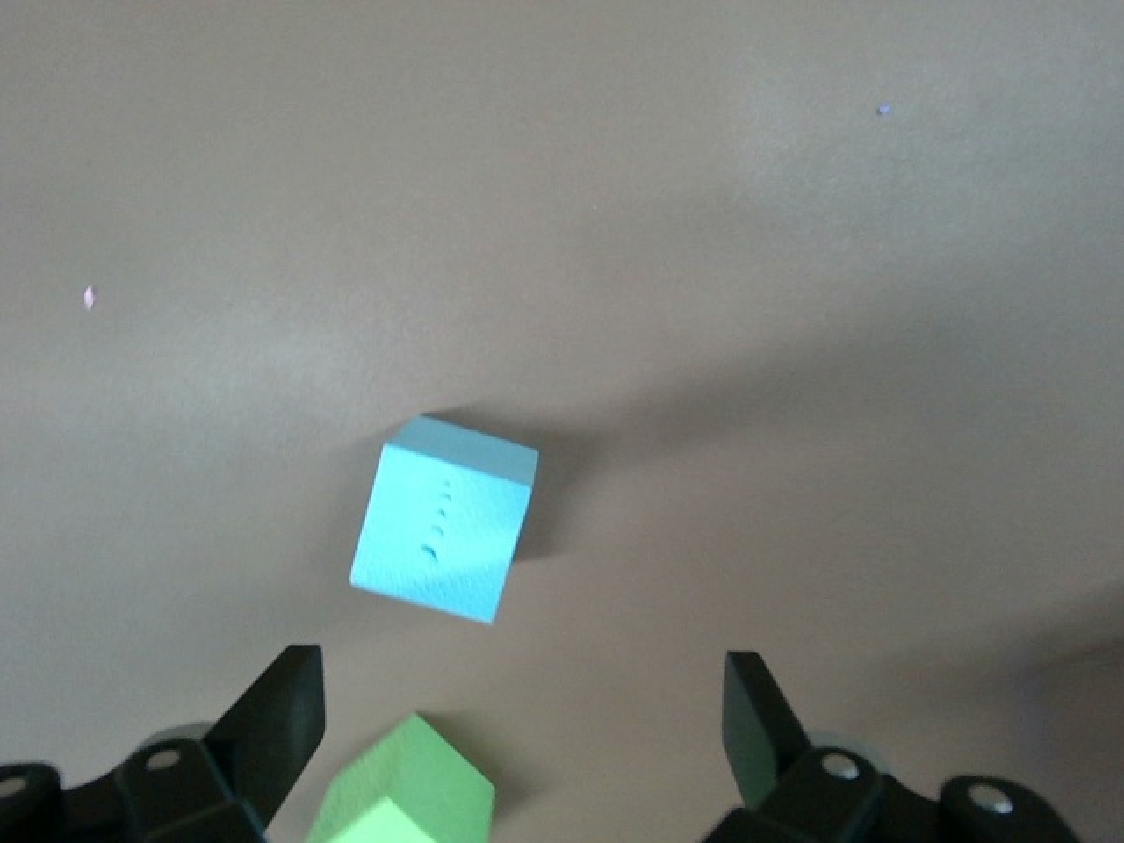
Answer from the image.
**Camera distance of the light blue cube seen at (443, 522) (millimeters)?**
about 264 mm

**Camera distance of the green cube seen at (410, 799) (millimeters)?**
about 300 mm

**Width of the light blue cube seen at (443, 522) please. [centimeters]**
about 6.0 cm

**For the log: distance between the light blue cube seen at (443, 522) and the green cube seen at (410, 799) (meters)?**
about 0.135 m

